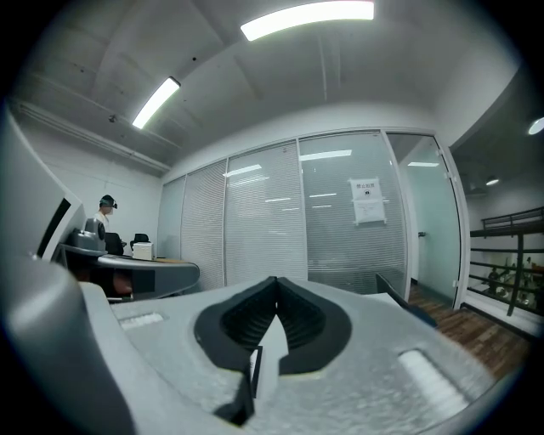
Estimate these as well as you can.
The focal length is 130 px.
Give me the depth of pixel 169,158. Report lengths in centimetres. 281.8 cm
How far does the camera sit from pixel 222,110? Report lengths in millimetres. 2221 mm
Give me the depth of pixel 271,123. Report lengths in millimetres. 1823 mm
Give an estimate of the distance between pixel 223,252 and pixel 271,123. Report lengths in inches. 83.3 in
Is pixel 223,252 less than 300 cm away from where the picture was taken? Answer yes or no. yes
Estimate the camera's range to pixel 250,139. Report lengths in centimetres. 190.3 cm
